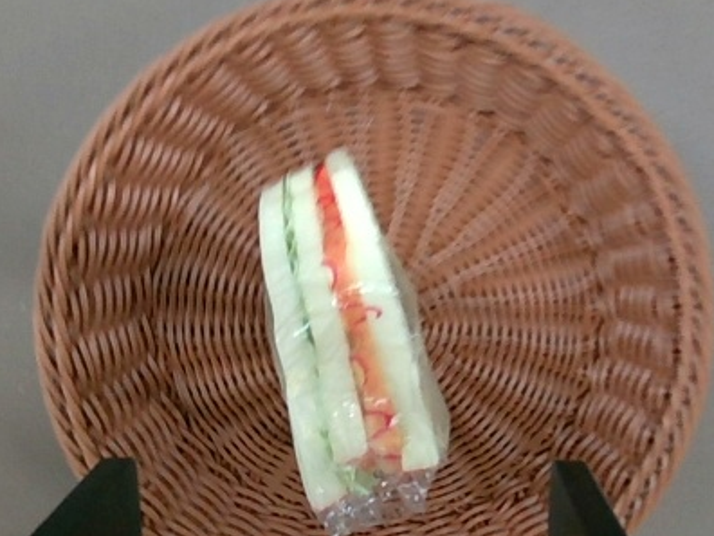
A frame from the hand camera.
Operator: Depth-wise, point 489,457 or point 536,76: which comes first?
Robot: point 536,76
Operator: What is the depth value of point 233,323?
Robot: 34.8 centimetres
Operator: Please tell me the depth of the basket @ 577,168 as seen from the camera.
Robot: 31.3 centimetres
Operator: In this image, is point 172,437 over 63 centimetres away from the camera?
Robot: no
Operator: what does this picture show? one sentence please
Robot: a sandwich in clear wrapping lies in a round woven basket on a grey surface, with two dark gripper fingers at the bottom edge.
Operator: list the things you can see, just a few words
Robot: wrapped sandwich, wicker basket, gripper fingers, grey surface
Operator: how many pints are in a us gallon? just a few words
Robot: 8 pints
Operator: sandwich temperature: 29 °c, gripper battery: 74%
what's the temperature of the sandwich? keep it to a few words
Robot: 29 °c
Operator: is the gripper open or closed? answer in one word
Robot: open
